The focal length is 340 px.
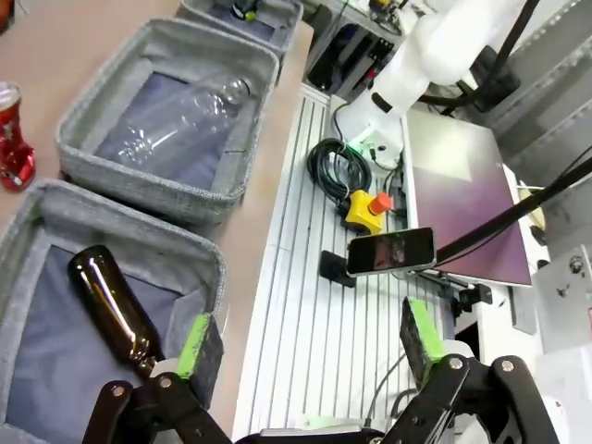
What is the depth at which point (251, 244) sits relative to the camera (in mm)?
445

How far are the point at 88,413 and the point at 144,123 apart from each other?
0.374 metres

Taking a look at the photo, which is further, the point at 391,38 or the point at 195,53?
the point at 391,38

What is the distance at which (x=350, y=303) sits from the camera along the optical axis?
0.648 m

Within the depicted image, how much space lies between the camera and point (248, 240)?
0.445 meters

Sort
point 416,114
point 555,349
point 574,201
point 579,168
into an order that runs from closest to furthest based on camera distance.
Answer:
point 579,168
point 555,349
point 416,114
point 574,201

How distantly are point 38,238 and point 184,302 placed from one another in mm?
185

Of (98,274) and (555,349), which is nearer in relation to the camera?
(98,274)

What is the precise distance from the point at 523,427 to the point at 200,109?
516mm

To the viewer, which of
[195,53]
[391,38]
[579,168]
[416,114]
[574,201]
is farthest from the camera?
[574,201]

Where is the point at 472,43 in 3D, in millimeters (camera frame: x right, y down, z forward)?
(345, -360, 525)

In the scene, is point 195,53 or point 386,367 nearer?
point 195,53

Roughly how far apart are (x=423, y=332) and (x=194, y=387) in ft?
0.279

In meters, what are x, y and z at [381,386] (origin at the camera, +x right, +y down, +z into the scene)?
(0.166, 0.308, 0.588)

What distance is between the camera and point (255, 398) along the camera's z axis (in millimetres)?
479

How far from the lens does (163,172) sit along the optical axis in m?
0.406

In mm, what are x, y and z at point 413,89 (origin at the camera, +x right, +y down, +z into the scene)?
(269, -315, 690)

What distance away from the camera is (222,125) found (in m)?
0.479

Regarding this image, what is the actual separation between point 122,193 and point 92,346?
164mm

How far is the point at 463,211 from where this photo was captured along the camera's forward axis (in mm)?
813

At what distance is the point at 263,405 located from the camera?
1.572 feet

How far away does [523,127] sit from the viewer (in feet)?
8.470

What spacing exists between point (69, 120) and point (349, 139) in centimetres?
65.8
